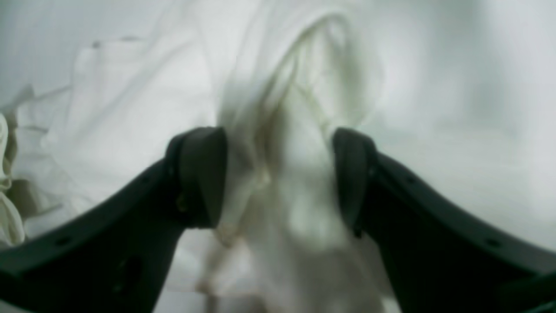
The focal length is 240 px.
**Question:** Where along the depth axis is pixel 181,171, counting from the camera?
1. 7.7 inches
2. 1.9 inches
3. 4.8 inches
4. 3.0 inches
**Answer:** 4

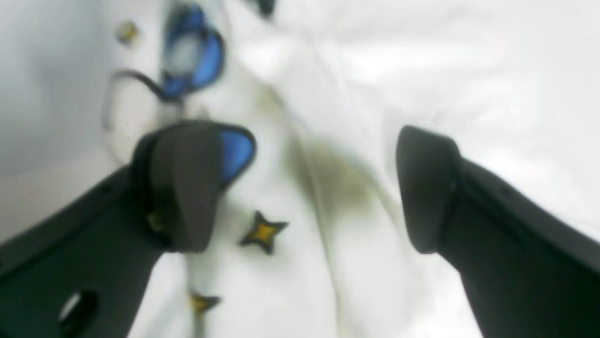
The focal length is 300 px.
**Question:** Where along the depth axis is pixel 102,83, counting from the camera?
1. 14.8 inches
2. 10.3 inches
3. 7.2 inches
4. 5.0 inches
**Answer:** 3

